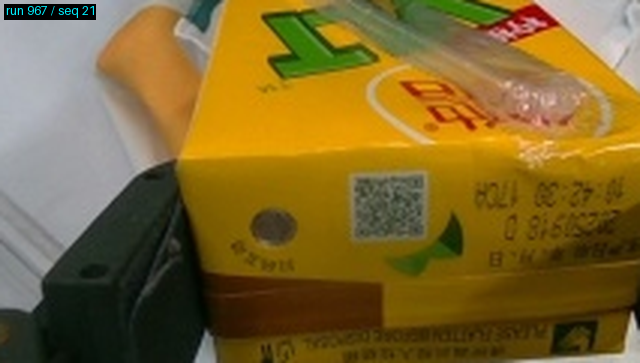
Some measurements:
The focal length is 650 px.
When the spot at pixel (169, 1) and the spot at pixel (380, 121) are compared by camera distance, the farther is the spot at pixel (169, 1).
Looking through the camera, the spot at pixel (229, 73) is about 0.099 m away.
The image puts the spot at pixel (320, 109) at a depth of 0.087 m.
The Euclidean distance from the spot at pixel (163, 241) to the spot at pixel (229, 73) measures 0.032 m.
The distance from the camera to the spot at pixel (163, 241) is 0.077 m.
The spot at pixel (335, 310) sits 0.089 m from the camera.
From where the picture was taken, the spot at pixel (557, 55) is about 0.103 m away.
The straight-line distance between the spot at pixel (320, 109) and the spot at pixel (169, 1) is 0.202 m.
